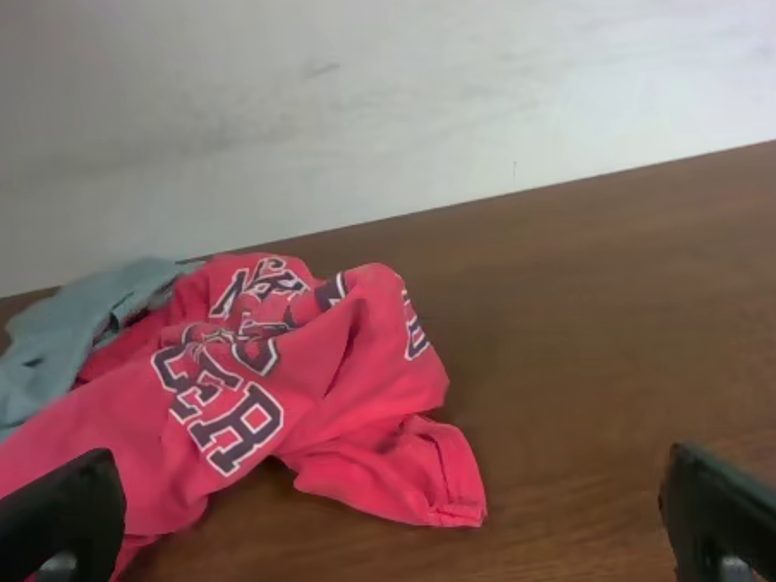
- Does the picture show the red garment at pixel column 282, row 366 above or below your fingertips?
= above
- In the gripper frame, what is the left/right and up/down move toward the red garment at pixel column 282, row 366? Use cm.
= 5.8 to the left, 9.4 down
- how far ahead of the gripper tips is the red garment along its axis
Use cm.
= 16.7
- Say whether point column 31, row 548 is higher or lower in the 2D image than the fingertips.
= lower
